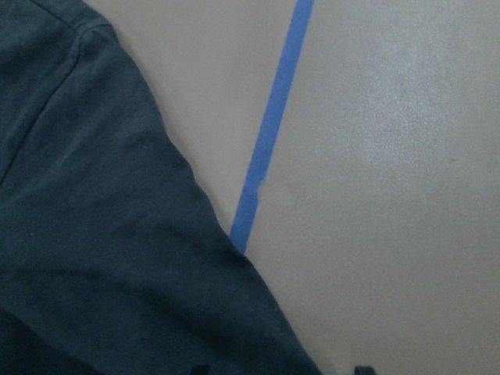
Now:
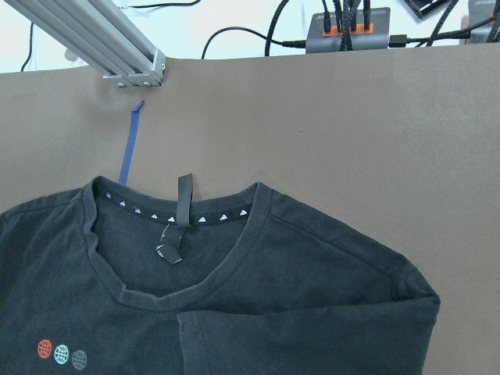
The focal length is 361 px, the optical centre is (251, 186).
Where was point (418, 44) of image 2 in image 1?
out of view
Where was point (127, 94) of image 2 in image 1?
out of view
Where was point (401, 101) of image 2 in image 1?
out of view
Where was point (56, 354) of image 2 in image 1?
out of view
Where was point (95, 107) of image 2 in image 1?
out of view
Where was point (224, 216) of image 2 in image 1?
out of view
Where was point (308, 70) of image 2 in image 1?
out of view
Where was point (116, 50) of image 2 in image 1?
out of view
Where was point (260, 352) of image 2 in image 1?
out of view
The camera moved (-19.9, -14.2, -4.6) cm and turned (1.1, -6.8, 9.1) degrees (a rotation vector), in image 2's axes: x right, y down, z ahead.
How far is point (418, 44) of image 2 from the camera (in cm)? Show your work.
In image 1: out of view, so can't triangulate
Estimated depth ≈ 39.8 cm
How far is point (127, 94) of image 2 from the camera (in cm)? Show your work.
In image 1: out of view, so can't triangulate
Estimated depth ≈ 40.6 cm
